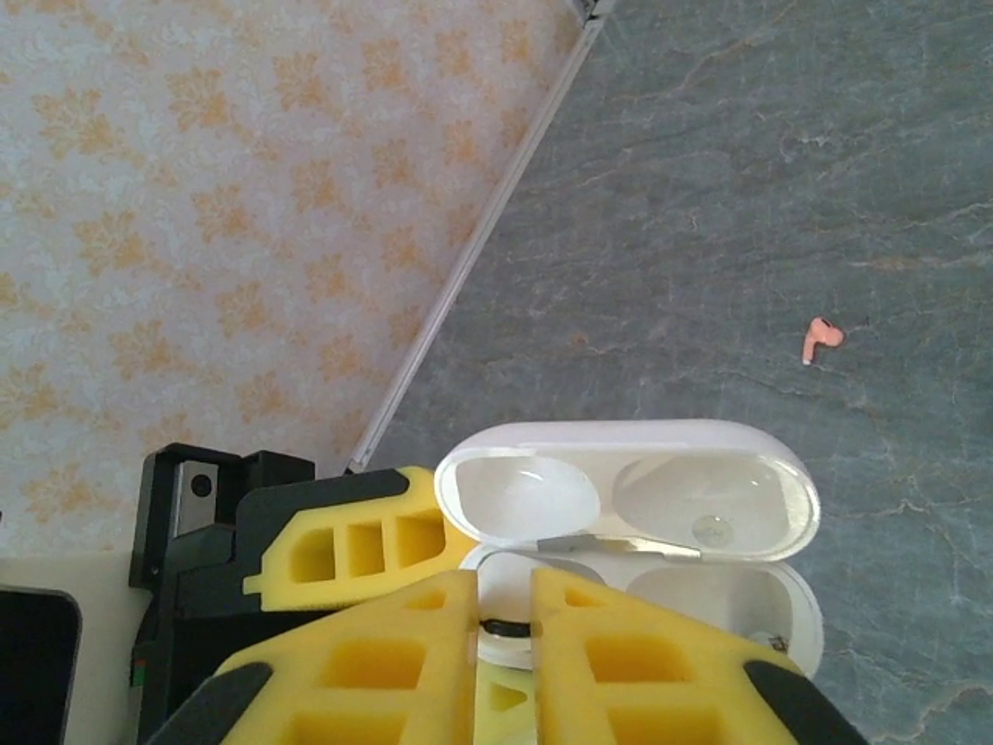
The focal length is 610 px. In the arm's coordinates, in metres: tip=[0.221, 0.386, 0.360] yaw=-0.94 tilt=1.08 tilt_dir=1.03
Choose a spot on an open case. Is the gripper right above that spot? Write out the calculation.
Open case: pixel (720, 599)
Going straight down, the gripper lands at: (861, 665)
Error right in the picture ≈ 0.026 m (as if seen from straight overhead; perspective puts the point's pixel left of the landing spot)
Error up in the picture ≈ 0.000 m
Picture right, in the arm's axes = (cos(yaw), sin(yaw)) = (cos(-0.94), sin(-0.94)) = (0.590, -0.808)
Picture up, in the arm's axes = (-sin(yaw), cos(yaw)) = (0.808, 0.590)
Move = error right × picture right + error up × picture up = 0.026 × (0.590, -0.808) + 0.000 × (0.808, 0.590) = (0.015, -0.021) m
Goal = tip + move = (0.221, 0.386) + (0.015, -0.021) = (0.236, 0.365) m
Distance to move = √(0.015² + (-0.021)²) = 0.026 m
Lined up (within 0.02 m)? 0.026 ≥ 0.02, so no
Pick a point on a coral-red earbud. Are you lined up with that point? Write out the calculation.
Coral-red earbud: pixel (820, 332)
Going straight down, the gripper lands at: (861, 665)
Error right in the picture ≈ 0.027 m (as if seen from straight overhead; perspective puts the point's pixel left of the landing spot)
Error up in the picture ≈ 0.200 m
Picture right, in the arm's axes = (cos(yaw), sin(yaw)) = (cos(-0.94), sin(-0.94)) = (0.590, -0.808)
Picture up, in the arm's axes = (-sin(yaw), cos(yaw)) = (0.808, 0.590)
Move = error right × picture right + error up × picture up = 0.027 × (0.590, -0.808) + 0.200 × (0.808, 0.590) = (0.178, 0.096) m
Goal = tip + move = (0.221, 0.386) + (0.178, 0.096) = (0.399, 0.482) m
Distance to move = √(0.178² + 0.096²) = 0.202 m
Lined up (within 0.02 m)? 0.202 ≥ 0.02, so no
